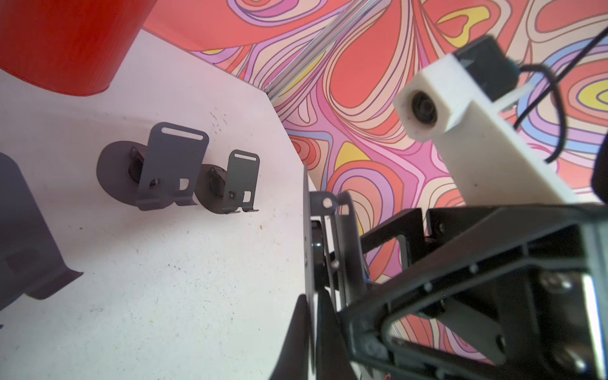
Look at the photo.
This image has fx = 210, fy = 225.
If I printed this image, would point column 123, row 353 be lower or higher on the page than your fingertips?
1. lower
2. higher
1.

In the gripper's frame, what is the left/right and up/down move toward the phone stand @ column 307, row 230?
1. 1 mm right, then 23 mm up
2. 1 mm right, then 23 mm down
1.

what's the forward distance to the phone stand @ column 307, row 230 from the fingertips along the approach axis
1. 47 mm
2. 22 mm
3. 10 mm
2.

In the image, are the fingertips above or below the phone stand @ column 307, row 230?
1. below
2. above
1.

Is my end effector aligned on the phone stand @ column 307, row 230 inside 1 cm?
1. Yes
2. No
2.

